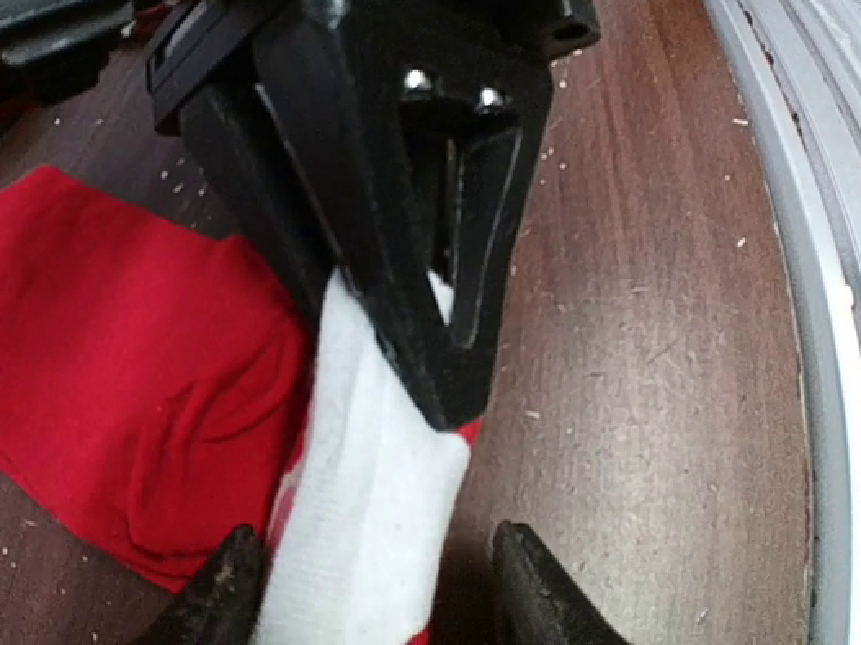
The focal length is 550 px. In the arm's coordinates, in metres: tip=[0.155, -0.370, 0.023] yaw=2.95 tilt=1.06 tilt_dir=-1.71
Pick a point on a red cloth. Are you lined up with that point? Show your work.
Red cloth: pixel (121, 355)
Where the gripper would land if it went straight down: (379, 549)
Error right in the picture ≈ -0.066 m
Error up in the picture ≈ 0.045 m
Picture right, in the arm's axes = (cos(yaw), sin(yaw)) = (cos(2.95), sin(2.95)) = (-0.982, 0.190)
Picture up, in the arm's axes = (-sin(yaw), cos(yaw)) = (-0.190, -0.982)
Move = error right · picture right + error up · picture up = -0.066 · (-0.982, 0.190) + 0.045 · (-0.190, -0.982) = (0.056, -0.057) m
New position = tip + move = (0.155, -0.370) + (0.056, -0.057) = (0.211, -0.427) m
Distance to move = √(0.056² + (-0.057)²) = 0.080 m
Lined up (within 0.02 m)? 0.080 ≥ 0.02, so no
